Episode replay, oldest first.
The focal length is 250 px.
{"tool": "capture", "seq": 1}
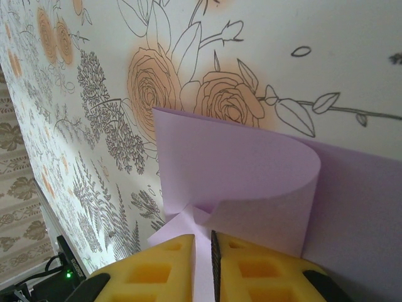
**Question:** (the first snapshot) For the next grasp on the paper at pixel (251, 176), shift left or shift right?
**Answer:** right

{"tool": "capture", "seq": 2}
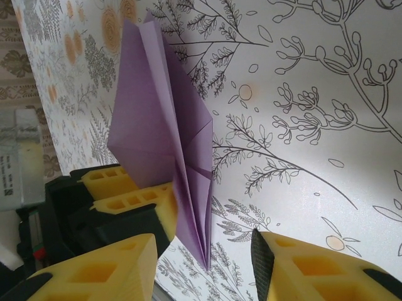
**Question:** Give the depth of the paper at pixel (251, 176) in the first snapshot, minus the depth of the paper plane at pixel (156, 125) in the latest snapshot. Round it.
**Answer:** -4 inches

